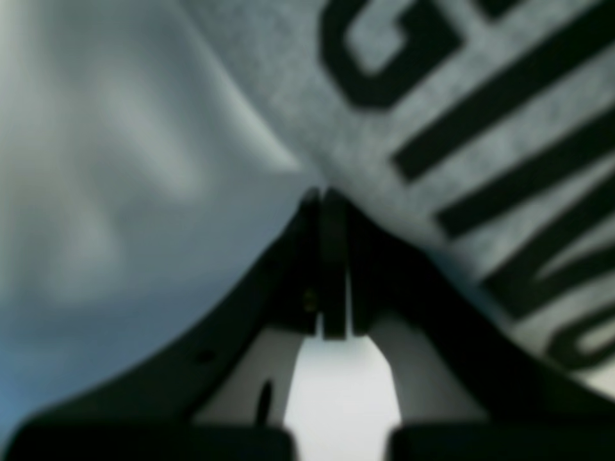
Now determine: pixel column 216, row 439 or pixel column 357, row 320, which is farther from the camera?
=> Pixel column 357, row 320
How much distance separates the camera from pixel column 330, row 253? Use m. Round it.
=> About 0.09 metres
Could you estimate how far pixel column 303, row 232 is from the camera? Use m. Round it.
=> About 0.09 metres
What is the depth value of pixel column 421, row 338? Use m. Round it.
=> About 0.06 metres
